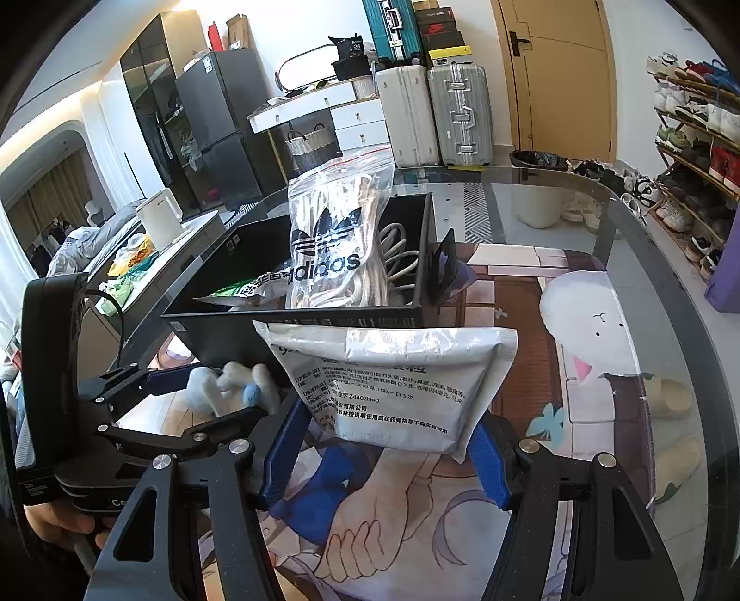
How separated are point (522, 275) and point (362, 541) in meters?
0.223

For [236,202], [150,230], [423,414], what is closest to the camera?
[423,414]

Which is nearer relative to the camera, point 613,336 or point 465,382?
point 465,382

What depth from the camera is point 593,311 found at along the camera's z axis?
0.176 m

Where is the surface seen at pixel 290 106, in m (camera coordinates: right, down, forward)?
(-0.633, -1.447, 1.438)

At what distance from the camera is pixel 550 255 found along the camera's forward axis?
0.230 m

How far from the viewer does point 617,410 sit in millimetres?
122

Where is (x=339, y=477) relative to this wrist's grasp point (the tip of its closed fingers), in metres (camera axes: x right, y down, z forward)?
(-0.025, 0.049, 0.008)

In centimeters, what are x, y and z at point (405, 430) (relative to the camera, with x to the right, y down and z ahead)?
(0.8, 4.1, 10.1)

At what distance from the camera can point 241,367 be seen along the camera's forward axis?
16.2cm

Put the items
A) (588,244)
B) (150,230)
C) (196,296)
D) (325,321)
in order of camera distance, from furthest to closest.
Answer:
(150,230) → (588,244) → (196,296) → (325,321)

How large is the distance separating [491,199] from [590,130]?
2.222 m

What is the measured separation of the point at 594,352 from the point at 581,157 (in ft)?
7.997

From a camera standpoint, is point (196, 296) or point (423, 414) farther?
point (196, 296)

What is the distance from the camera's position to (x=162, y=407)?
0.627 feet

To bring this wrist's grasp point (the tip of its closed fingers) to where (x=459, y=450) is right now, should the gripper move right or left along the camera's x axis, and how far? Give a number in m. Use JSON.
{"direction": "right", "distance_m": 0.029}

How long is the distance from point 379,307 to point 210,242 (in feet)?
3.601

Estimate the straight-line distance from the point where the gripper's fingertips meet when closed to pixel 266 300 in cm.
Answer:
10.0

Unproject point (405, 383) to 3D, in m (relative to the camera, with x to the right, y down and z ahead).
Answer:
(0.007, 0.021, 0.090)

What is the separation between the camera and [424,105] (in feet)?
4.354

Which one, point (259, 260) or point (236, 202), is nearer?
point (259, 260)

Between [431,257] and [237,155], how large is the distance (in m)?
2.333

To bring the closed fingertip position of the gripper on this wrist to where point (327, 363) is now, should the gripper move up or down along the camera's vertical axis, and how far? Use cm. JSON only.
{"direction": "up", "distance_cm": 2.2}

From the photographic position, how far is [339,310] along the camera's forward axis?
11.9 cm

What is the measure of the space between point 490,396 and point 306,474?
0.379 feet

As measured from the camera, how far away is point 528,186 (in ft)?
1.270

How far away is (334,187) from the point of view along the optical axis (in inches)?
6.11
